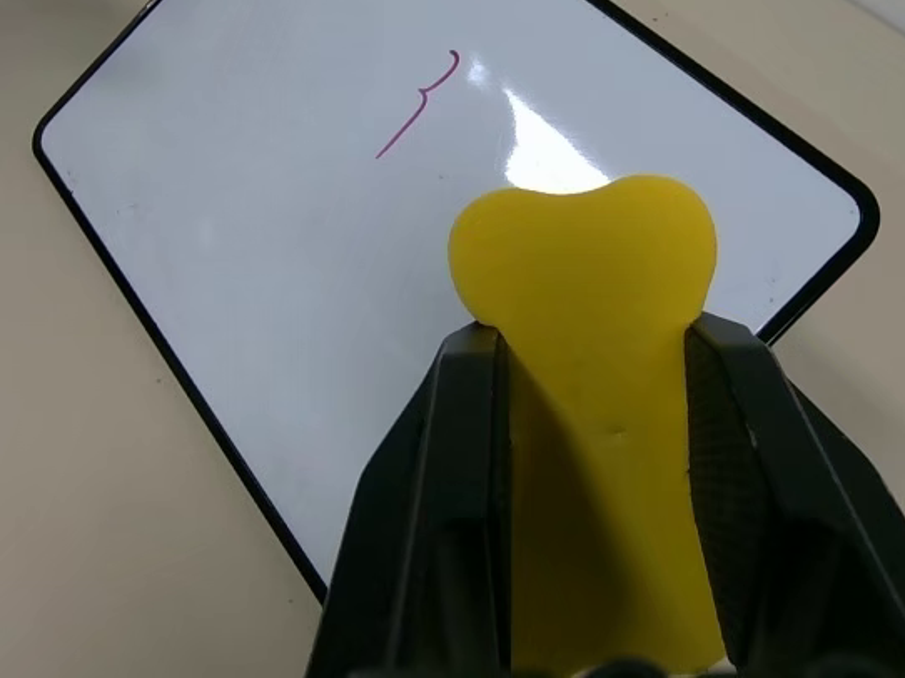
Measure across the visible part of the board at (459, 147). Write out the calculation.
Actual size: about 21.2 cm
Opposite edges: (155, 341), (645, 29)
Apparent size = sqrt((645 - 155)^2 + (341 - 29)^2) = 581 px
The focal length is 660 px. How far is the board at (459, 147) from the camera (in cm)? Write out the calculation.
Depth = focal length * actual size / apparent size = 660 * 21.2 / 581 = 24.1 cm
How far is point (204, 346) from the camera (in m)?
0.244
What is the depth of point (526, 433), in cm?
9.1
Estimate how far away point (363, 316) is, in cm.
22.8
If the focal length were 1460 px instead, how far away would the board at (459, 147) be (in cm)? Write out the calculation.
Depth = focal length * actual size / apparent size = 1460 * 21.2 / 581 = 53.3 cm
